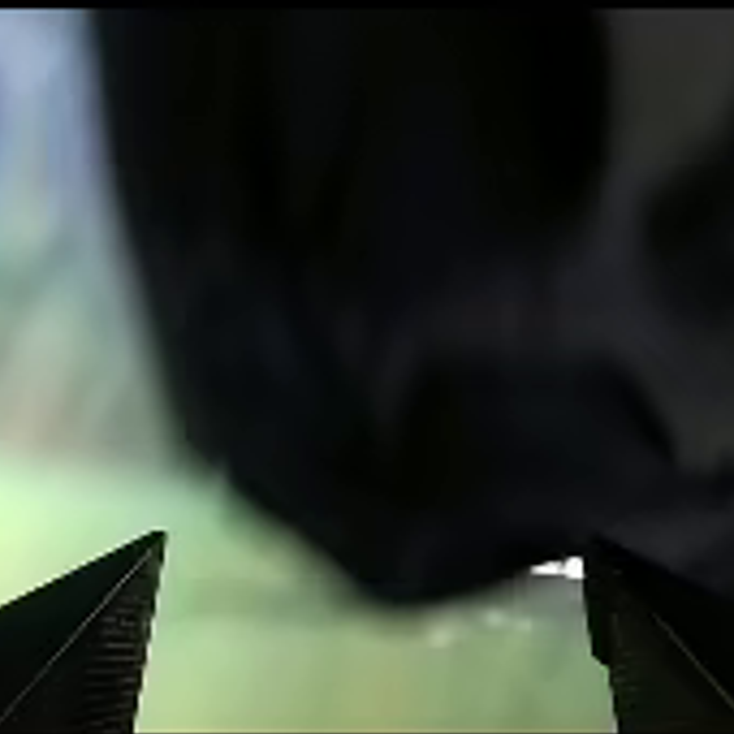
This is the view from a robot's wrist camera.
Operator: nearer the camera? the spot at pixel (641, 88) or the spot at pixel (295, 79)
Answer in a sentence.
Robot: Weighing the spot at pixel (641, 88) against the spot at pixel (295, 79) for camera distance, the nearer is the spot at pixel (295, 79).
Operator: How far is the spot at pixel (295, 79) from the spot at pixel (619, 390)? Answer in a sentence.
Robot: Between the spot at pixel (295, 79) and the spot at pixel (619, 390), the distance is 12.9 centimeters.
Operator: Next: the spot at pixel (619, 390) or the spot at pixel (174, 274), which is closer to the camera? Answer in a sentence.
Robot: Comparing the spot at pixel (619, 390) with the spot at pixel (174, 274), the nearer to the camera is the spot at pixel (174, 274).
